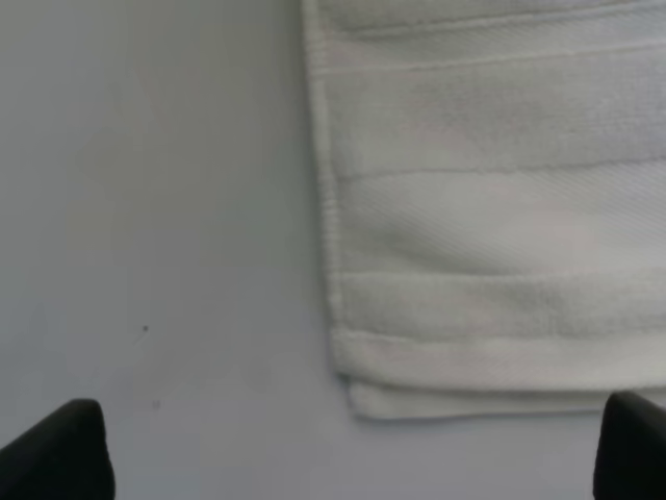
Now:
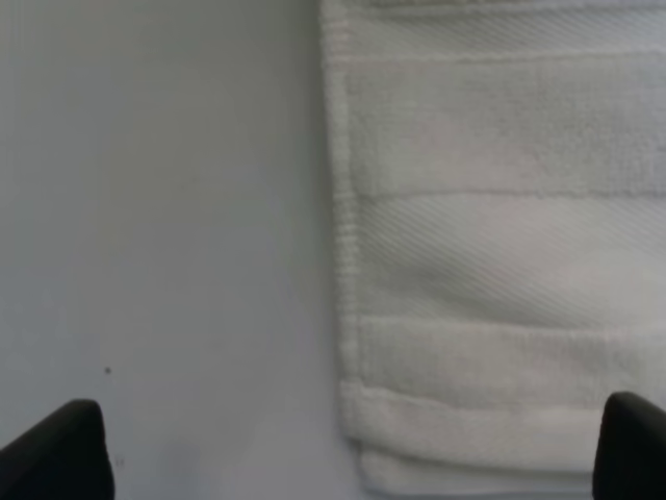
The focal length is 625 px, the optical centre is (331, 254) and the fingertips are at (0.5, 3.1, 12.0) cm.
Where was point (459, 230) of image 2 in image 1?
[417, 201]
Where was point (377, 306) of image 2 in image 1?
[355, 265]
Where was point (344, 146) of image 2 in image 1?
[326, 138]
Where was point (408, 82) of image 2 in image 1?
[374, 87]
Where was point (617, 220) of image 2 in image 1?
[541, 188]
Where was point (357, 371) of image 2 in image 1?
[342, 318]
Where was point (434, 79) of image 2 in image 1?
[394, 84]
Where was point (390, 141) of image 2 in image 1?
[362, 133]
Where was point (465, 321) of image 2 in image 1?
[424, 273]
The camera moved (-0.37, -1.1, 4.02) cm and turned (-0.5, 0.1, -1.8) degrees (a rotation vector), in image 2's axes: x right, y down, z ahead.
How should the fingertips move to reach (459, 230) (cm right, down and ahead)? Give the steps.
In image 1: (417, 201)
Lens distortion: small
With the camera's turn undone = (417, 201) rotated by (0.5, -0.1, 1.8) degrees = (418, 198)
Disparity in x = 418 - 459 = -41 px
Pixels from centre = 418 - 331 = 87 px
Depth = (focal length × move right - pixels from centre × move ahead) / disparity = (625 × (-0.37) - 87 × 4.02) / (-41) = (-231.25 - 349.74) / (-41) = -580.99 / (-41) = 14.2 cm
Right of the camera = (x - centre x) × depth / focal length = (459 - 331) × 14.2 / 625 = 2.9 cm
Down from the camera = (y - centre y) × depth / focal length = (230 - 254) × 14.2 / 625 = -0.5 cm
From the fingertips = (right, down, depth) - fingertips = (2.9, -0.5, 14.2) - (0.5, 3.1, 12.0) = (2.4, -3.6, 2.2) cm
Between the fingers? no
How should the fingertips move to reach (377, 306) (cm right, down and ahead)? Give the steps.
In image 1: (355, 265)
Lens distortion: small
With the camera's turn undone = (355, 265) rotated by (0.5, -0.1, 1.8) degrees = (354, 260)
Disparity in y = 260 - 306 = -46 px
Pixels from centre = 260 - 254 = 6 px
Depth = (focal length × move down - pixels from centre × move ahead) / disparity = (625 × (-1.1) - 6 × 4.02) / (-46) = (-687.5 - 24.12) / (-46) = -711.62 / (-46) = 15.5 cm
Right of the camera = (x - centre x) × depth / focal length = (377 - 331) × 15.5 / 625 = 1.1 cm
Down from the camera = (y - centre y) × depth / focal length = (306 - 254) × 15.5 / 625 = 1.3 cm
From the fingertips = (right, down, depth) - fingertips = (1.1, 1.3, 15.5) - (0.5, 3.1, 12.0) = (0.6, -1.8, 3.5) cm
Between the fingers? no
